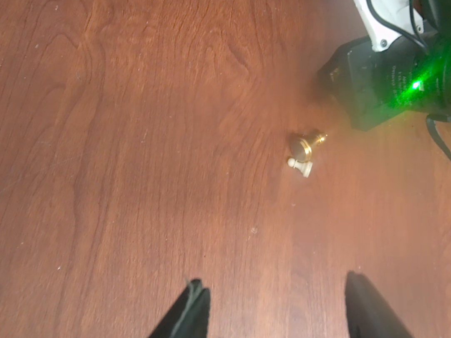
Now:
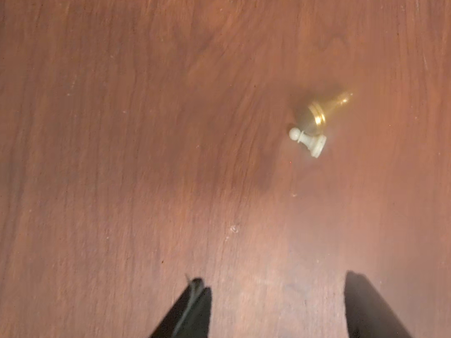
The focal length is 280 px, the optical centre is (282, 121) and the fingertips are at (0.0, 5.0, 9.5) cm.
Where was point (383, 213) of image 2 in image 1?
[356, 215]
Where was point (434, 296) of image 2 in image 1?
[399, 277]
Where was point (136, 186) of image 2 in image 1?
[186, 202]
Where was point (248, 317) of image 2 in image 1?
[267, 297]
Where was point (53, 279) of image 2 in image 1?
[127, 272]
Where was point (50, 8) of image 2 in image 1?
[131, 88]
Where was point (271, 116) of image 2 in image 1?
[274, 151]
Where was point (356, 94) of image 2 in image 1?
[329, 136]
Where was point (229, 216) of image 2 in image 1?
[250, 221]
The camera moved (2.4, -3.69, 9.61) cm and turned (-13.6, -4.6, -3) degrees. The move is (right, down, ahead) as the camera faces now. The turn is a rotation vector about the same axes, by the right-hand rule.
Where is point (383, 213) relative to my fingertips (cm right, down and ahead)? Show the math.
Match in image 1: (356, 215)
Lens distortion: small
With the camera's turn undone = (356, 215) rotated by (13.6, 4.6, 3) degrees = (373, 151)
Disparity in y = 151 - 213 = -62 px
Pixels from centre = 151 - 121 = 30 px
Depth = (focal length · move down - pixels from centre · move ahead) / disparity = (280 · (-3.69) - 30 · 9.61) / (-62) = (-1033.2 - 288.3) / (-62) = -1321.5 / (-62) = 21.3 cm
Right of the camera ≈ 7.7 cm
Down from the camera ≈ 6.5 cm
From the fingertips = (right, down, depth) - fingertips = (7.7, 6.5, 21.3) - (0.0, 5.0, 9.5) = (7.7, 1.5, 11.8) cm
Between the fingers? no
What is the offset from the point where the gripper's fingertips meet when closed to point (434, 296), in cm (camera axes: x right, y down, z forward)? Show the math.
Match in image 1: (399, 277)
Lens distortion: small
With the camera's turn undone = (399, 277) rotated by (13.6, 4.6, 3) degrees = (407, 208)
Disparity in y = 208 - 296 = -88 px
Pixels from centre = 208 - 121 = 87 px
Depth = (focal length · move down - pixels from centre · move ahead) / disparity = (280 · (-3.69) - 87 · 9.61) / (-88) = (-1033.2 - 836.07) / (-88) = -1869.27 / (-88) = 21.2 cm
Right of the camera ≈ 11.5 cm
Down from the camera ≈ 12.4 cm
From the fingertips = (right, down, depth) - fingertips = (11.5, 12.4, 21.2) - (0.0, 5.0, 9.5) = (11.5, 7.4, 11.7) cm
Between the fingers? no
